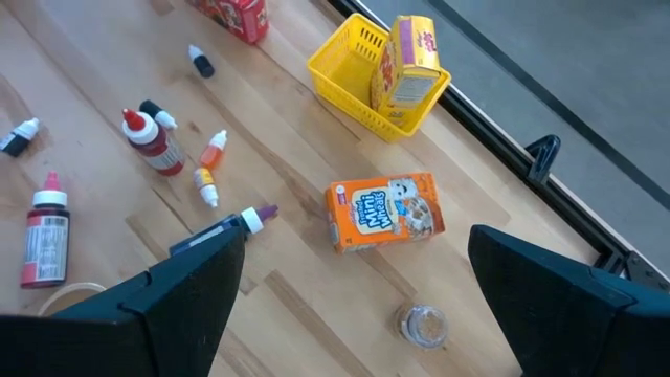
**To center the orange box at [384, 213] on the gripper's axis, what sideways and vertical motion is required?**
To center the orange box at [384, 213] on the tool axis, the gripper moves 4.5 cm to the right and 10.5 cm down.

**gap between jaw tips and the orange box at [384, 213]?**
Right now, the orange box at [384, 213] is 27.2 cm from the gripper tips.

